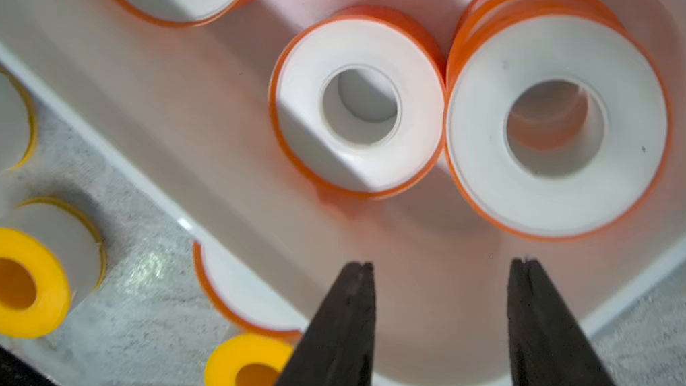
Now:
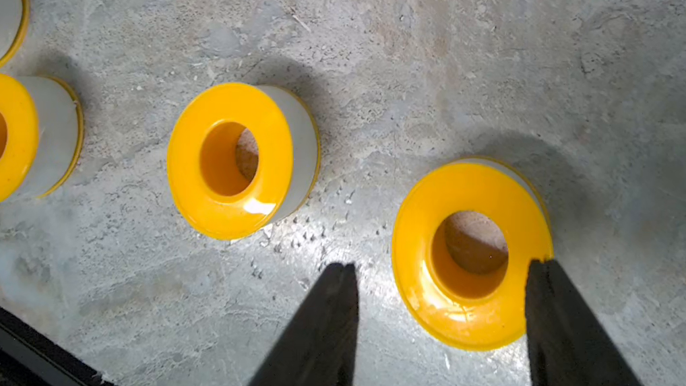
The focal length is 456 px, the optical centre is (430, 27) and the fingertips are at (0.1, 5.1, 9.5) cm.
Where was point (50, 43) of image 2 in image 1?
[65, 172]
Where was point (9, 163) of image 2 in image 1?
[43, 309]
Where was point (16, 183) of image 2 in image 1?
[54, 325]
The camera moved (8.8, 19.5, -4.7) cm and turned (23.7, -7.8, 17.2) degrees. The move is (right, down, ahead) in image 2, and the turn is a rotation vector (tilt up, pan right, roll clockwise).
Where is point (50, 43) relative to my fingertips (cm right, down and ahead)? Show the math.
Same point in image 1: (65, 172)
Lens distortion: small
Corrected for the turn = (65, 172) rotated by (-23.7, 7.8, -17.2) degrees = (164, 523)
Shift in y = 523 - 43 = 480 px
Pixels from centre = 523 - 27 = 496 px
Depth = (focal length * move down - pixels from centre * move ahead) / shift = (456 * 19.5 - 496 * (-4.7)) / 480 = (8892 - (-2331.2)) / 480 = 11223.2 / 480 = 23.4 cm
Right of the camera = (x - centre x) * depth / focal length = (50 - 430) * 23.4 / 456 = -19.5 cm
Down from the camera = (y - centre y) * depth / focal length = (43 - 27) * 23.4 / 456 = 0.8 cm
Offset = (right, down, depth) - fingertips = (-19.5, 0.8, 23.4) - (0.1, 5.1, 9.5) = (-19.6, -4.3, 13.9) cm
Between the fingers? no
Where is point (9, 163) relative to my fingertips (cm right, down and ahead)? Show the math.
Same point in image 1: (43, 309)
Lens distortion: small
Corrected for the turn = (43, 309) rotated by (-23.7, 7.8, -17.2) degrees = (139, 786)
Shift in y = 786 - 163 = 623 px
Pixels from centre = 786 - 27 = 759 px
Depth = (focal length * move down - pixels from centre * move ahead) / shift = (456 * 19.5 - 759 * (-4.7)) / 623 = (8892 - (-3567.3)) / 623 = 12459.3 / 623 = 20.0 cm
Right of the camera: about -18.6 cm
Down from the camera: about 5.6 cm
Offset = (right, down, depth) - fingertips = (-18.6, 5.6, 20.0) - (0.1, 5.1, 9.5) = (-18.7, 0.5, 10.5) cm
Between the fingers? no
